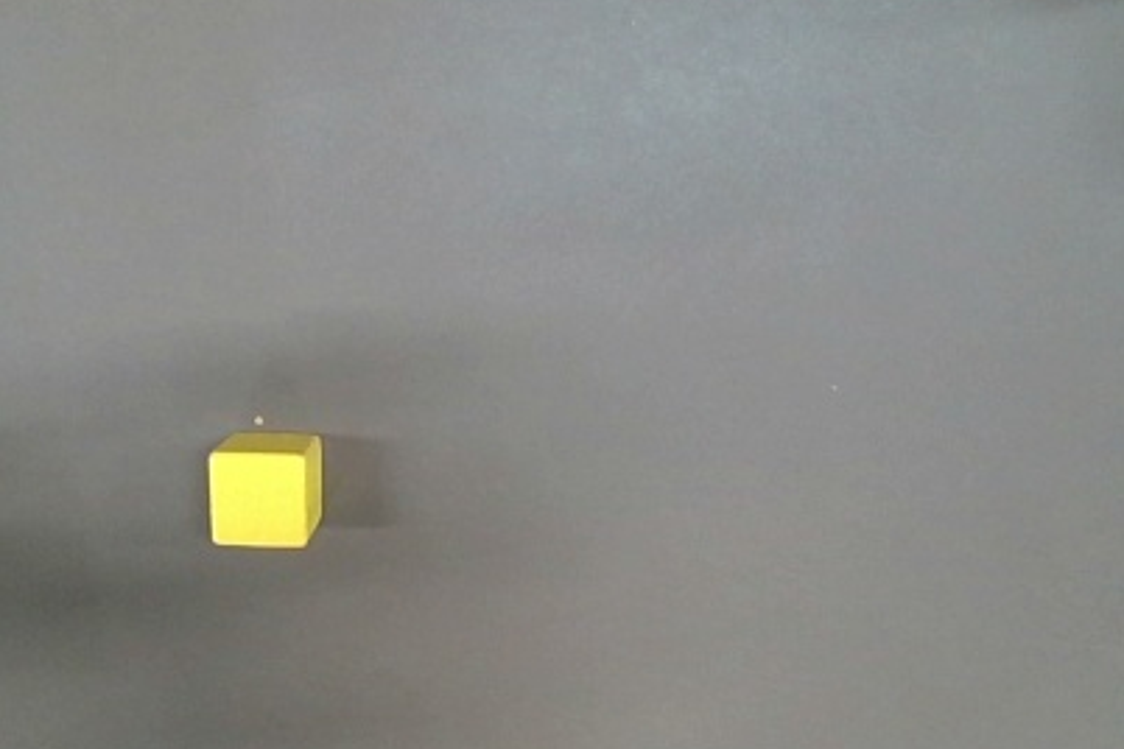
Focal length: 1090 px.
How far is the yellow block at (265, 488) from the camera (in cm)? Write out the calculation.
Actual size ≈ 5.7 cm
Edges: (265, 434), (265, 546)
Size in pixels = 546 − 434 = 112 px
Distance = focal length × actual size ÷ size in pixels = 1090 × 5.7 ÷ 112 = 55.5 cm
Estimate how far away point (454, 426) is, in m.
0.59
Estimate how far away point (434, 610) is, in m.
0.61
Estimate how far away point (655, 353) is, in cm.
57.6
